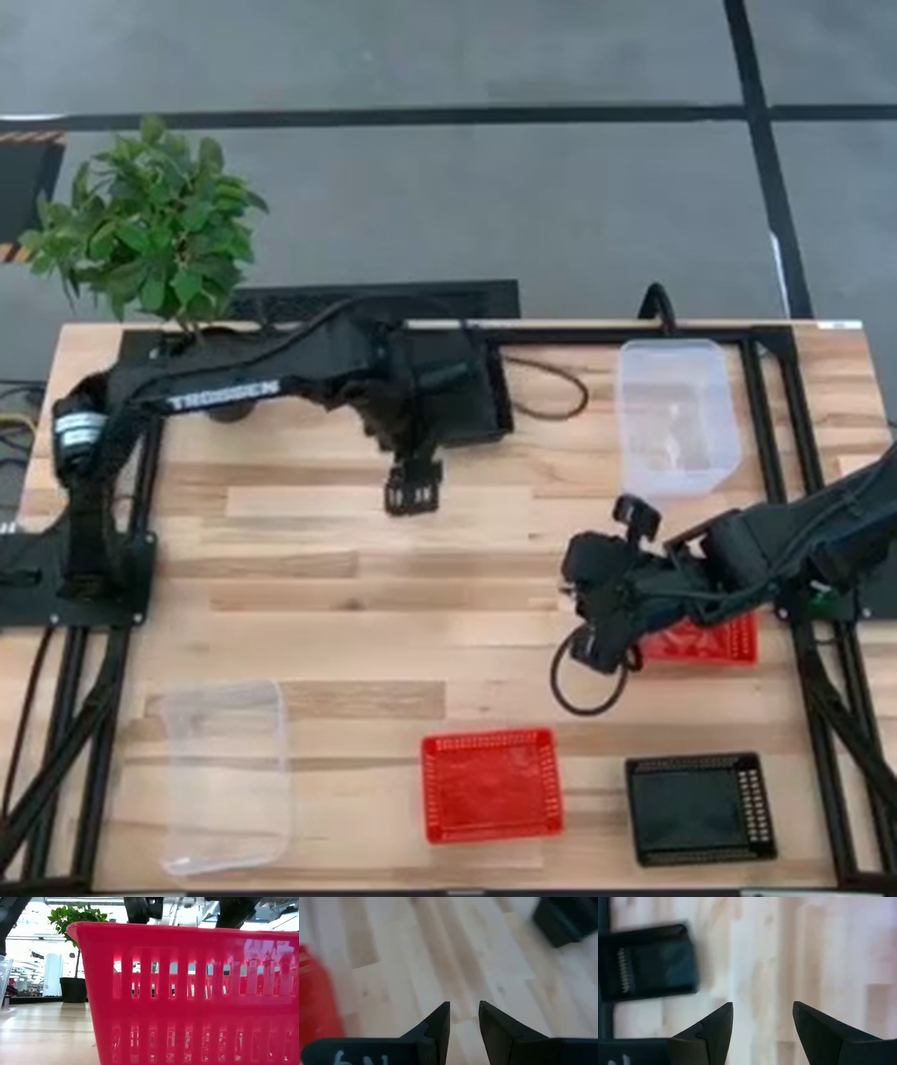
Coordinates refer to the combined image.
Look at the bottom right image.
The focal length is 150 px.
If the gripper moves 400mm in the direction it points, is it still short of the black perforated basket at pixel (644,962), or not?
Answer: No
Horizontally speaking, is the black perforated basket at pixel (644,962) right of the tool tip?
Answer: No
